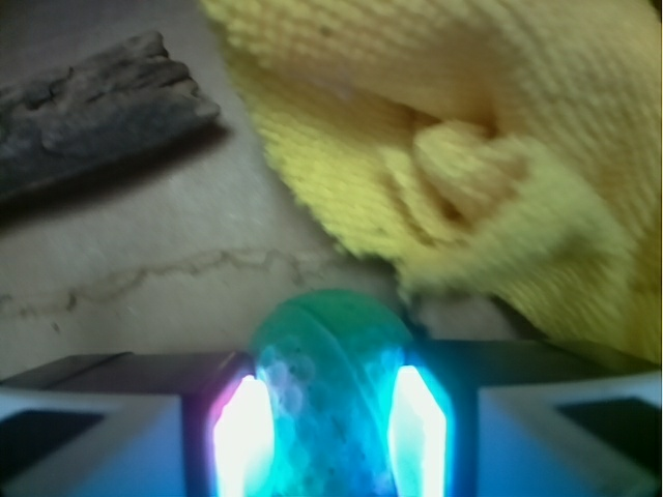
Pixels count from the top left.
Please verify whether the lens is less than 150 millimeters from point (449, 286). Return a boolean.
True
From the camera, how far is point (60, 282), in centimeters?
Estimated at 7.3 centimeters.
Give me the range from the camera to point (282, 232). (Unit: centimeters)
The depth is 8.0 centimeters.
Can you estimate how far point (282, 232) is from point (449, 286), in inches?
1.5 inches or so.
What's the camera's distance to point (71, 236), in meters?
The depth is 0.073 meters.
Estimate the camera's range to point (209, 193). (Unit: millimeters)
78 millimeters from the camera.
